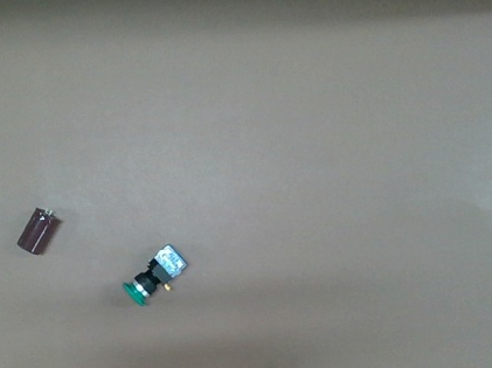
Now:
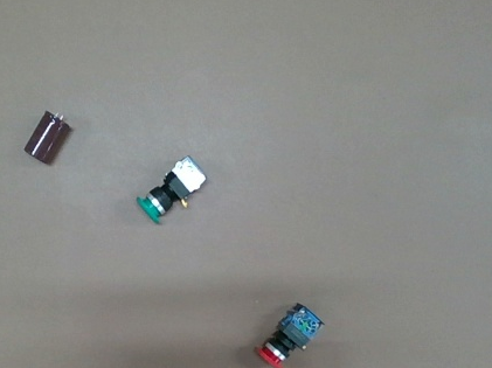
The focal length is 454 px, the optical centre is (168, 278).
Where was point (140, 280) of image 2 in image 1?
[129, 358]
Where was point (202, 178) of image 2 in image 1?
[183, 264]
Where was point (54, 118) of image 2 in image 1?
[43, 215]
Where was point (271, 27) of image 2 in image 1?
[241, 123]
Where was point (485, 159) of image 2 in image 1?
[446, 235]
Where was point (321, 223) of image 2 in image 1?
[297, 299]
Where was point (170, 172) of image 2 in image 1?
[152, 259]
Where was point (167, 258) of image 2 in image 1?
[154, 336]
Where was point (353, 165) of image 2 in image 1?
[323, 245]
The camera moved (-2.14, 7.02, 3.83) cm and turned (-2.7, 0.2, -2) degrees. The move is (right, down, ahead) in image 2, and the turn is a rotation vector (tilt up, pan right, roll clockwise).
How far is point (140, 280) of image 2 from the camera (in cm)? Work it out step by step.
Same point in image 1: (129, 358)
Lens distortion: small
With the camera's turn undone = (129, 358) rotated by (2.7, -0.2, 2) degrees = (125, 335)
Parallax in y = 335 - 280 = 55 px
Pixels from centre = 335 - 278 = 57 px
Depth = (focal length × move down - pixels from centre × move ahead) / parallax = (454 × 7.02 - 57 × 3.83) / 55 = (3187.08 - 218.31) / 55 = 2968.77 / 55 = 54.0 cm
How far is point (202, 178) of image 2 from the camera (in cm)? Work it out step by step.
Same point in image 1: (183, 264)
Lens distortion: small
With the camera's turn undone = (183, 264) rotated by (2.7, -0.2, 2) degrees = (182, 243)
Parallax in y = 243 - 178 = 65 px
Pixels from centre = 243 - 278 = -35 px
Depth = (focal length × move down - pixels from centre × move ahead) / parallax = (454 × 7.02 - (-35) × 3.83) / 65 = (3187.08 - (-134.05)) / 65 = 3321.13 / 65 = 51.1 cm
